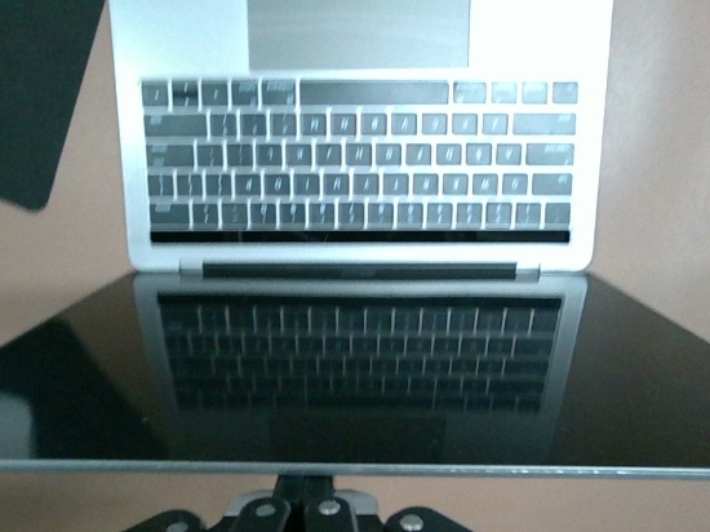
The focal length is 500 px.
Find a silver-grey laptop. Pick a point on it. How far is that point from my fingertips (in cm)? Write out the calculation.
Where the fingertips would meet: at (310, 471), depth ~ 16.4 cm
Silver-grey laptop: at (319, 115), depth ~ 30.8 cm
Ahead = object depth - fingertip depth = 30.8 - 16.4 = 14.4 cm
Right of the fingertips ~ -0.4 cm
Down from the fingertips ~ -16.5 cm
Total distance = sqrt(ahead**2 + right**2 + down**2) = sqrt(14.4**2 + (-0.4)**2 + (-16.5)**2) = 21.9 cm
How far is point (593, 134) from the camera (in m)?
0.31
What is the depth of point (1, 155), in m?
0.32
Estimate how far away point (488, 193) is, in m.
0.31
